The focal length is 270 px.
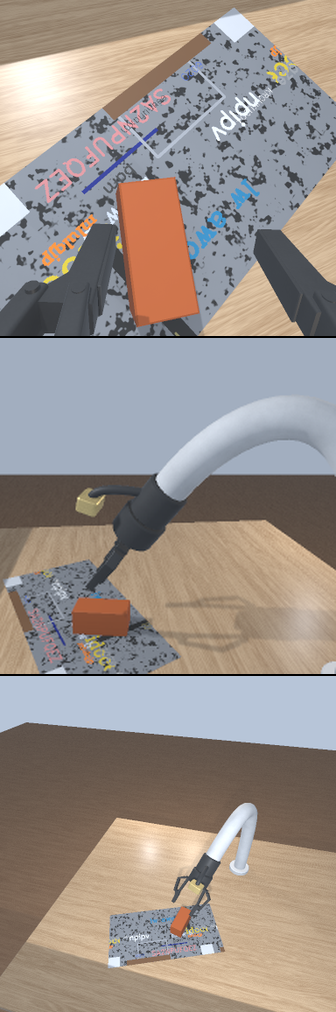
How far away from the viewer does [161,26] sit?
1.002 feet

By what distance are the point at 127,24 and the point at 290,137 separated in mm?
219

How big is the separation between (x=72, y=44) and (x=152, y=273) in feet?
0.781

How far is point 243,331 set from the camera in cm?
23.8

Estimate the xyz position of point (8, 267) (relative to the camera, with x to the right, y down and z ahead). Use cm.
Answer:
(-12.9, 8.0, 20.6)

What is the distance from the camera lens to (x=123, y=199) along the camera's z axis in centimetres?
19.4

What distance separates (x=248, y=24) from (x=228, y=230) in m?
0.250

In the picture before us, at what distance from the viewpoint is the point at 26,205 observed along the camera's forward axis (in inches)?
8.72

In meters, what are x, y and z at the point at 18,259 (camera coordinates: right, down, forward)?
(-0.122, 0.075, 0.209)

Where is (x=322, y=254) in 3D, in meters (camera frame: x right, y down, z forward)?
(0.150, 0.084, 0.276)

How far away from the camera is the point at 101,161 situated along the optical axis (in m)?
0.247

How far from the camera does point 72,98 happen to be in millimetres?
257

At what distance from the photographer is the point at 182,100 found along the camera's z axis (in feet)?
0.935

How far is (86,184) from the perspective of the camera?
23.8 cm

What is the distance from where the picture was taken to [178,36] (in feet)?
1.006
